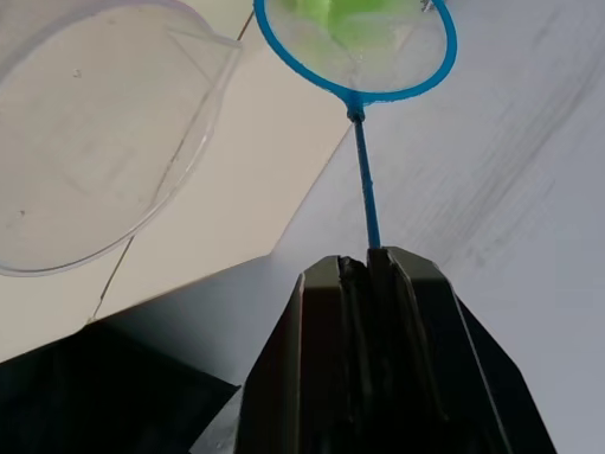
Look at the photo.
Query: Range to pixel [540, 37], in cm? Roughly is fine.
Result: 59
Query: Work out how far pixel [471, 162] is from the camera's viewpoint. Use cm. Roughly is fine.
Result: 64
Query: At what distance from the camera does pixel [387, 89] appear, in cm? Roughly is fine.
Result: 17
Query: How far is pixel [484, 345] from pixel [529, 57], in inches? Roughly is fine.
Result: 26
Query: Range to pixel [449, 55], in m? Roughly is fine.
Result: 0.18
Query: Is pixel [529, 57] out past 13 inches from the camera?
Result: yes
